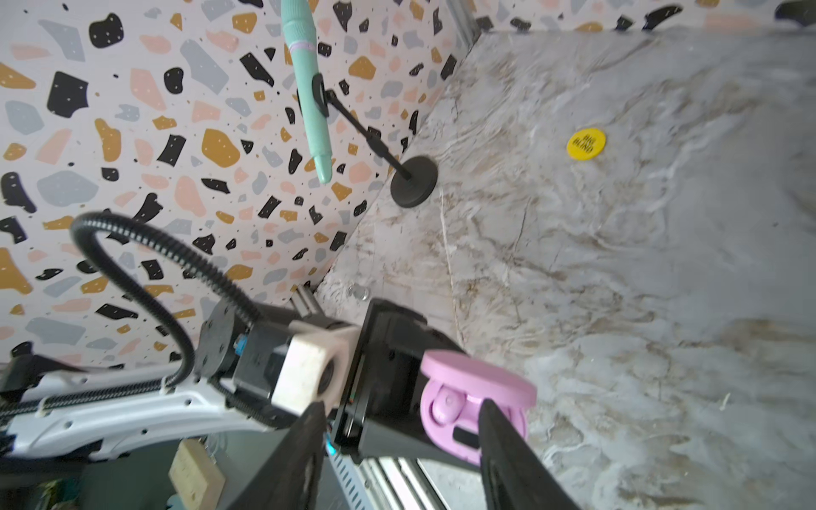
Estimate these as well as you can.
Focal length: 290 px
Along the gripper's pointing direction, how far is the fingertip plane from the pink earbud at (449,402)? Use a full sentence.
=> The approach depth from the fingertips to the pink earbud at (449,402) is about 0.049 m.
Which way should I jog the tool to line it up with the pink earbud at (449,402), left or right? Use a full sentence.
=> Horizontally, the pink earbud at (449,402) is offset from the gripper to the right.
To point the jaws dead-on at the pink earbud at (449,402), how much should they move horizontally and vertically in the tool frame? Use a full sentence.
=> To center the pink earbud at (449,402) on the tool axis, the gripper moves 0.029 m to the right and 0.059 m down.
